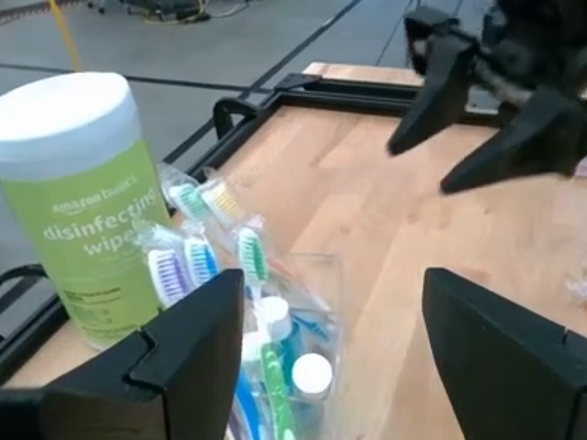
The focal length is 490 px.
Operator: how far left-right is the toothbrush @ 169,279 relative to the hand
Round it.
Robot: Left: 7 centimeters
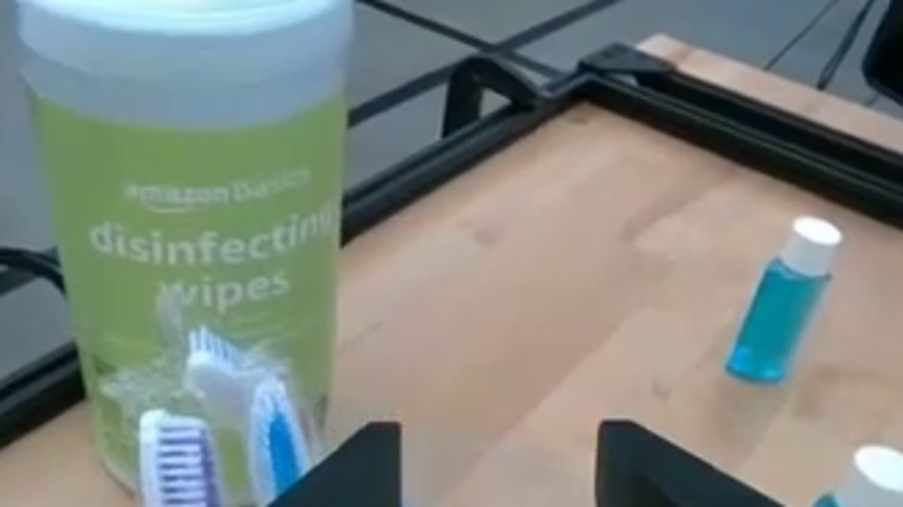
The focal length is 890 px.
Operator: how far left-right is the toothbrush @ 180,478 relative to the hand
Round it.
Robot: Left: 6 centimeters
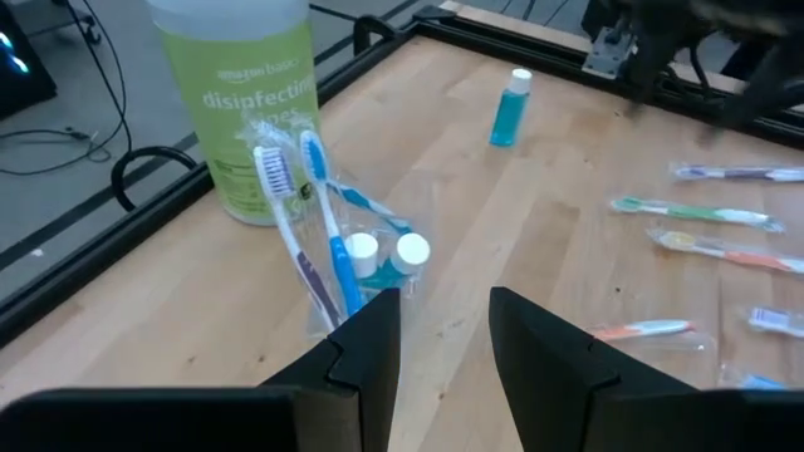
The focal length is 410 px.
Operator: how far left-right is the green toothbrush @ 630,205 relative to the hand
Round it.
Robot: Right: 23 centimeters
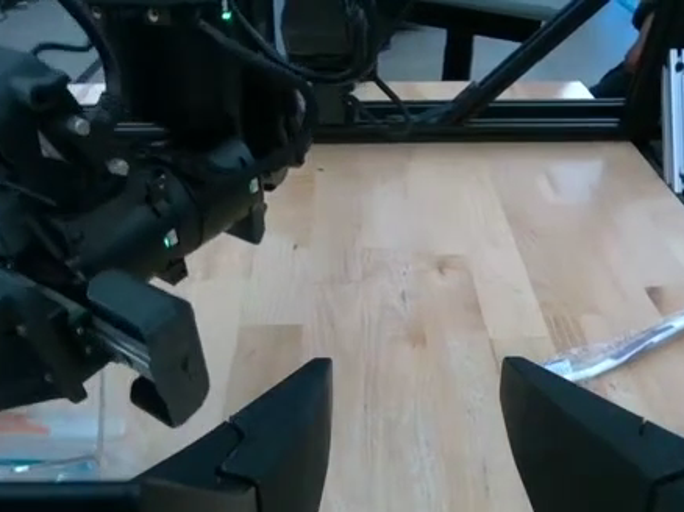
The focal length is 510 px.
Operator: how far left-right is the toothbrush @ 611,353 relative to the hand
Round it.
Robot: Right: 16 centimeters
